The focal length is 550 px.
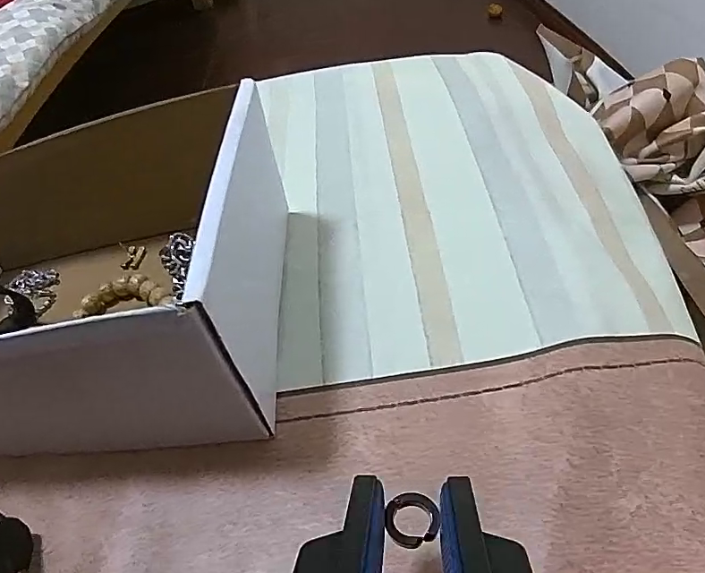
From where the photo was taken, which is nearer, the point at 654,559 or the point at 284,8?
the point at 654,559

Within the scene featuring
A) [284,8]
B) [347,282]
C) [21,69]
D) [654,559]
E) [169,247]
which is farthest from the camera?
[284,8]

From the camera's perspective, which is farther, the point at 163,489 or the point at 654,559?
the point at 163,489

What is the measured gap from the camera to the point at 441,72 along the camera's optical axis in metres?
0.325

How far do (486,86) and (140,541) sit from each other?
288mm

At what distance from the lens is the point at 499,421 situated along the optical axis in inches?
6.65

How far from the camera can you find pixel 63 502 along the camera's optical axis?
0.564 feet

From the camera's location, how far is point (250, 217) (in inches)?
7.16

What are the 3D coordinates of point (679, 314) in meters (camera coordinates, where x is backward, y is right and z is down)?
(-0.193, 0.130, 0.008)

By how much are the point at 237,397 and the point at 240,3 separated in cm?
215.0

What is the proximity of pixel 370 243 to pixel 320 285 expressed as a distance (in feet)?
0.095

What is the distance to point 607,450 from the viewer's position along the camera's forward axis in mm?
155

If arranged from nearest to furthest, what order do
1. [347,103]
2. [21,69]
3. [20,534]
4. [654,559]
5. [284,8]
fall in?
[654,559] → [20,534] → [347,103] → [21,69] → [284,8]

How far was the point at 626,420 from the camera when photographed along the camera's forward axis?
0.161 meters

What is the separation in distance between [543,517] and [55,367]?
149mm

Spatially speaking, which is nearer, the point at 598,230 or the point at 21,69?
the point at 598,230

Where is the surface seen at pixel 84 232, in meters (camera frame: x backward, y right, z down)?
(-0.254, -0.135, -0.030)

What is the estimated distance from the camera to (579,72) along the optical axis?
2.416 feet

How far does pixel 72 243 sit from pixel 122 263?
35 mm

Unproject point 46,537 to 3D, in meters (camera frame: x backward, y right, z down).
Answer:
(-0.163, -0.114, 0.086)

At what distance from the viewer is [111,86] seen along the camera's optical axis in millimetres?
1575

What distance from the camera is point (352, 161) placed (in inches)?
10.82
